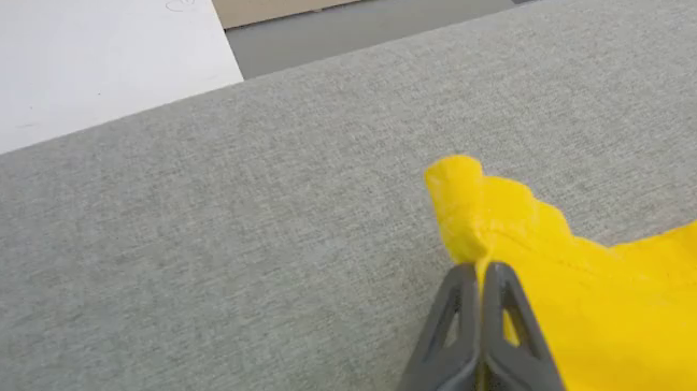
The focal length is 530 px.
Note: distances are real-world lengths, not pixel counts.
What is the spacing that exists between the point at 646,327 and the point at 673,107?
3.31 inches

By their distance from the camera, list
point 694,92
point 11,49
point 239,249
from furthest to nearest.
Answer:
point 11,49
point 694,92
point 239,249

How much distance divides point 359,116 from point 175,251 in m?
0.07

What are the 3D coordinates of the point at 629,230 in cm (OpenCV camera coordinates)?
(7.8, 0.9, 13.3)

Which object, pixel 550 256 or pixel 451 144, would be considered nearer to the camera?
pixel 550 256

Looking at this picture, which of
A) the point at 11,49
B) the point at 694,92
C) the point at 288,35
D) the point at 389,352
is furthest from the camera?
the point at 288,35

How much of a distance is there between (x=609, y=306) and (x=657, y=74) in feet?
0.32

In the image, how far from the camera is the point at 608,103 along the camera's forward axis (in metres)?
0.16

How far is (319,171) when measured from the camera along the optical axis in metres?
0.16

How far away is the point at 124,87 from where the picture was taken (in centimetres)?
49.5

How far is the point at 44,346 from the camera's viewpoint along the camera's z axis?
0.13 metres

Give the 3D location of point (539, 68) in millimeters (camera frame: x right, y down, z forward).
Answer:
(66, -45, 176)

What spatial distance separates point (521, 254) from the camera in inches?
5.00

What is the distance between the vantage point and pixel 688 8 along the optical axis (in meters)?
0.20

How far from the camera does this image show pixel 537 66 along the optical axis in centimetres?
17.7

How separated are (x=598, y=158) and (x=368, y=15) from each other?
2.175 ft

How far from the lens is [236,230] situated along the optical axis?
0.478ft

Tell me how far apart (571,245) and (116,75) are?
461 millimetres

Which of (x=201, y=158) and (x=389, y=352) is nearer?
(x=389, y=352)

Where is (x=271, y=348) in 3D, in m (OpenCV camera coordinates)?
(-0.017, 0.035, 0.124)

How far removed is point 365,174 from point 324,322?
47 millimetres

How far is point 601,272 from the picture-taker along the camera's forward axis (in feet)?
0.42

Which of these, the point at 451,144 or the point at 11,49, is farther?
the point at 11,49
